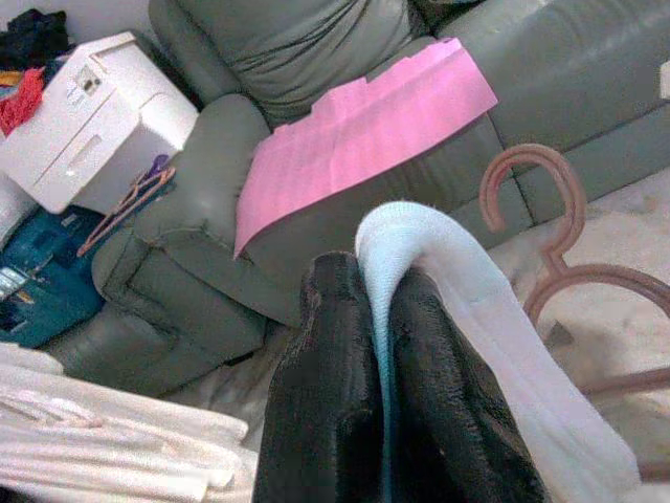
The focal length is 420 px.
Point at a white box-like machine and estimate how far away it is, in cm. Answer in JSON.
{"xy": [95, 116], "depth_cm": 95.4}
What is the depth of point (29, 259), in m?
1.011
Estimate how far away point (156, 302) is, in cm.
108.4
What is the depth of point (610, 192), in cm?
86.2
